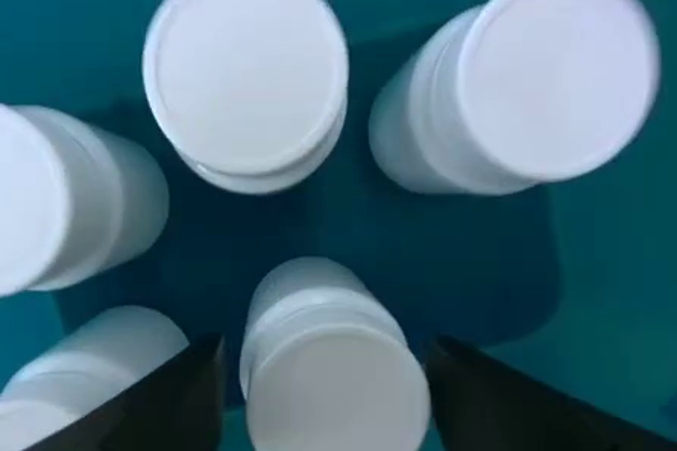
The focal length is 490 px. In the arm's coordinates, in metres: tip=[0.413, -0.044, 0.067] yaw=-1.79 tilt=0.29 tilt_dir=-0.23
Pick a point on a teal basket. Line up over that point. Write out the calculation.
Teal basket: at (507, 283)
Spot straight below the gripper: (329, 356)
Gap right in the picture ≈ 0.067 m
Gap up in the picture ≈ 0.011 m
Picture right, in the arm's axes = (cos(yaw), sin(yaw)) = (cos(-1.79), sin(-1.79)) = (-0.217, -0.976)
Picture up, in the arm's axes = (-sin(yaw), cos(yaw)) = (0.976, -0.217)
Move = gap right × picture right + gap up × picture up = 0.067 × (-0.217, -0.976) + 0.011 × (0.976, -0.217) = (-0.004, -0.068) m
Target = tip + move = (0.413, -0.044) + (-0.004, -0.068) = (0.409, -0.112) m
Distance to move = √((-0.004)² + (-0.068)²) = 0.068 m
Lined up to begin with (within 0.02 m)? 0.068 ≥ 0.02, so no
